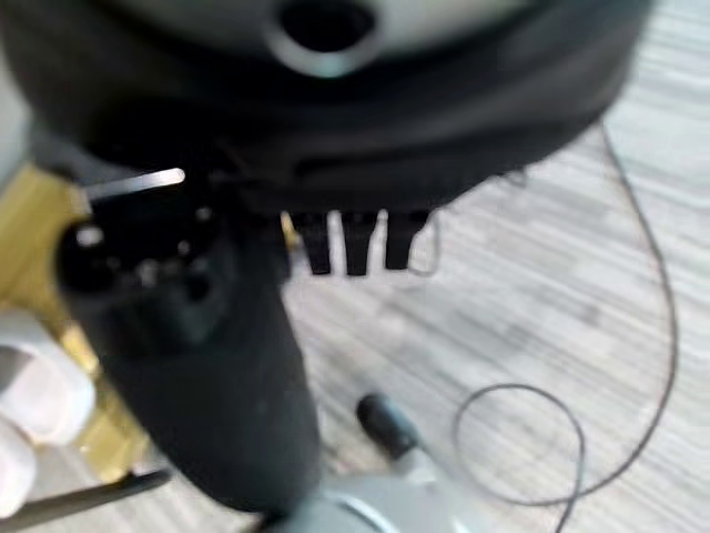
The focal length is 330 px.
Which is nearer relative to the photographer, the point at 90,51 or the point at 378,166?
the point at 90,51

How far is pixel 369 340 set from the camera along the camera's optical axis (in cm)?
60.1

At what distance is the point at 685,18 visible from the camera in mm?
614

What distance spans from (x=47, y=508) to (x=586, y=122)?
643mm

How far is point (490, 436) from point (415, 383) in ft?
0.44

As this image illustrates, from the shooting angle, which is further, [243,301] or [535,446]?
[535,446]

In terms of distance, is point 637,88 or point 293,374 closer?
point 293,374

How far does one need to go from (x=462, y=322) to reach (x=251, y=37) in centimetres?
57.4

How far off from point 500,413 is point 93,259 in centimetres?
57.8

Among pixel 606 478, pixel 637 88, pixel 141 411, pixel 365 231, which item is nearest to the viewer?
pixel 141 411

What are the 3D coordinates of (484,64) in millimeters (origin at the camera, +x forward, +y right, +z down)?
(44, 17, -28)

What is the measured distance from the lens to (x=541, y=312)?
546mm

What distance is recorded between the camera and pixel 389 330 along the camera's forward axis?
59.7 centimetres

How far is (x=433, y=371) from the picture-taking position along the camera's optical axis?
55.8cm

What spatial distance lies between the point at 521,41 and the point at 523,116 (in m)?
0.01

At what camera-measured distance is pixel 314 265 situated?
14.3cm

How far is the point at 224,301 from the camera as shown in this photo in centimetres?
5.6

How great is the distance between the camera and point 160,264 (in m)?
0.05

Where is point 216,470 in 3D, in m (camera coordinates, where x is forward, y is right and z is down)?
(0.073, -0.030, 0.042)

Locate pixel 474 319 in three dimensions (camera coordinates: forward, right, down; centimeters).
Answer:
(56.8, 20.8, 7.3)

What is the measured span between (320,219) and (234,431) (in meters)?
0.06

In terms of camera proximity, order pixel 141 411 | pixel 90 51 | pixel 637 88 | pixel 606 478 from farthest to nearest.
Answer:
pixel 637 88 > pixel 606 478 > pixel 141 411 > pixel 90 51

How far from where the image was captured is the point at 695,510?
0.42m
